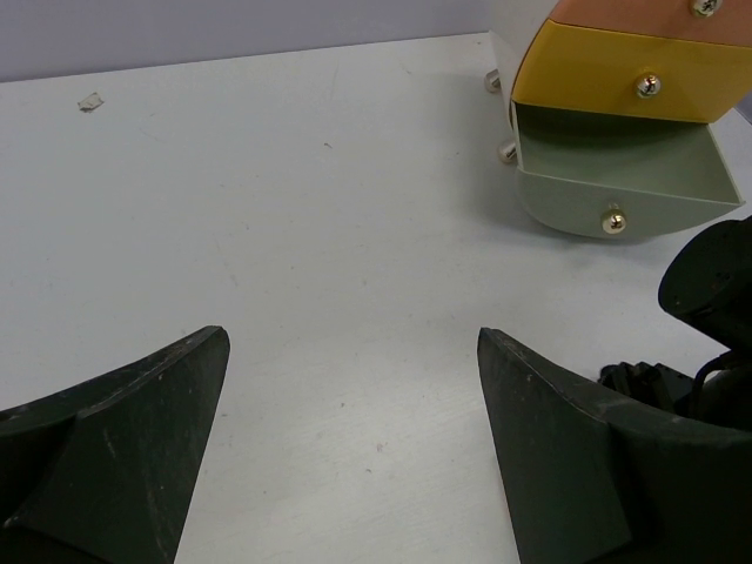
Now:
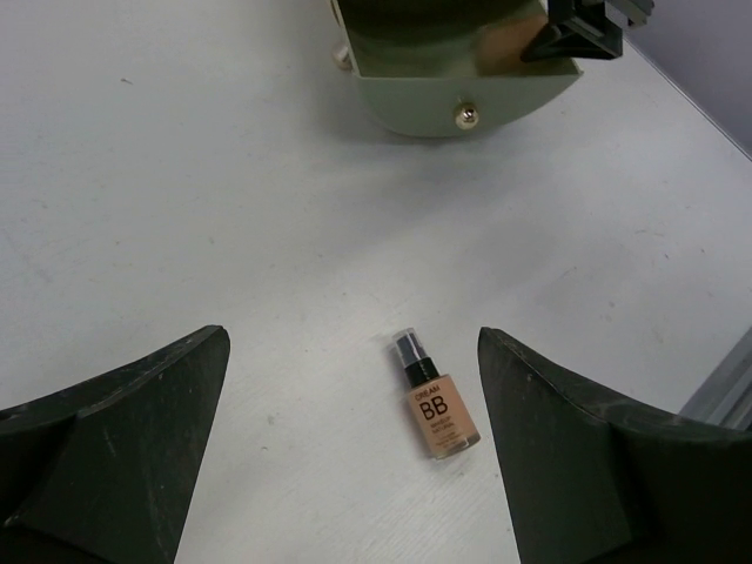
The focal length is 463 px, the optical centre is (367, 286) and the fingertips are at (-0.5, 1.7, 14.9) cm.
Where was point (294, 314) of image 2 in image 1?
[419, 361]
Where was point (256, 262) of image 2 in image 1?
[397, 310]
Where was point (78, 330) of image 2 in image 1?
[248, 328]
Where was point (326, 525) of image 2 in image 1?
[405, 559]
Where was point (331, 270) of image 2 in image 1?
[460, 332]
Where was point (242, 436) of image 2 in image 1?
[352, 454]
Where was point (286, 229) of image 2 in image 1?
[427, 287]
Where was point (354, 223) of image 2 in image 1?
[487, 296]
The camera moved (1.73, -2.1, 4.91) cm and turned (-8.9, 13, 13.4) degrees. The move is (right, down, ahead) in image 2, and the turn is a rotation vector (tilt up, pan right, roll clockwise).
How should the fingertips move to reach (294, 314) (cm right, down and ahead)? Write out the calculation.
Same point in image 1: (419, 361)
Lens distortion: small
Corrected for the turn = (419, 361) rotated by (8.9, -13, -13.4) degrees = (322, 287)
Parallax in x = 322 - 294 = 28 px
Pixels from centre = 322 - 367 = -45 px
Depth = (focal length × move right - pixels from centre × move ahead) / parallax = (463 × 1.73 - (-45) × 4.91) / 28 = (800.99 - (-220.95)) / 28 = 1021.94 / 28 = 36.5 cm
Right of the camera = (x - centre x) × depth / focal length = (294 - 367) × 36.5 / 463 = -5.8 cm
Down from the camera = (y - centre y) × depth / focal length = (314 - 286) × 36.5 / 463 = 2.2 cm
From the fingertips = (right, down, depth) - fingertips = (-5.8, 2.2, 36.5) - (-0.5, 1.7, 14.9) = (-5.3, 0.5, 21.6) cm
Would the fingertips close on that exact spot? no
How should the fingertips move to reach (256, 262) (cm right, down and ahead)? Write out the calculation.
Same point in image 1: (397, 310)
Lens distortion: small
Corrected for the turn = (397, 310) rotated by (8.9, -13, -13.4) degrees = (288, 243)
Parallax in x = 288 - 256 = 32 px
Pixels from centre = 288 - 367 = -79 px
Depth = (focal length × move right - pixels from centre × move ahead) / parallax = (463 × 1.73 - (-79) × 4.91) / 32 = (800.99 - (-387.89)) / 32 = 1188.88 / 32 = 37.2 cm
Right of the camera = (x - centre x) × depth / focal length = (256 - 367) × 37.2 / 463 = -8.9 cm
Down from the camera = (y - centre y) × depth / focal length = (262 - 286) × 37.2 / 463 = -1.9 cm
From the fingertips = (right, down, depth) - fingertips = (-8.9, -1.9, 37.2) - (-0.5, 1.7, 14.9) = (-8.4, -3.6, 22.3) cm
Would the fingertips close on that exact spot? no
